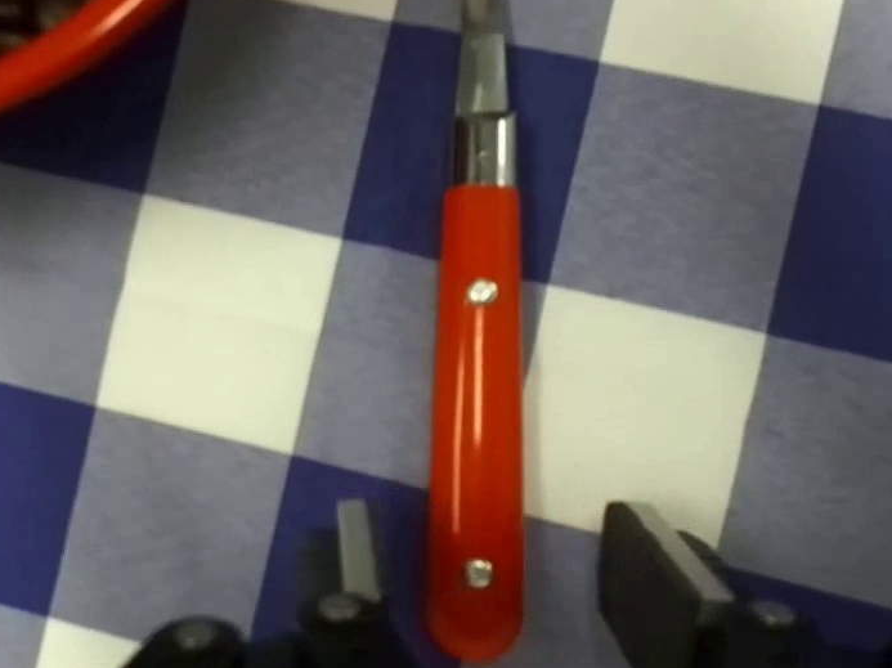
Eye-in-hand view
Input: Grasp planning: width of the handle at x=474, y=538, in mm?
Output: approximately 16 mm
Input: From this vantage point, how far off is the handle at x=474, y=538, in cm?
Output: approximately 16.8 cm
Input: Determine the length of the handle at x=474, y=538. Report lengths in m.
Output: approximately 0.086 m
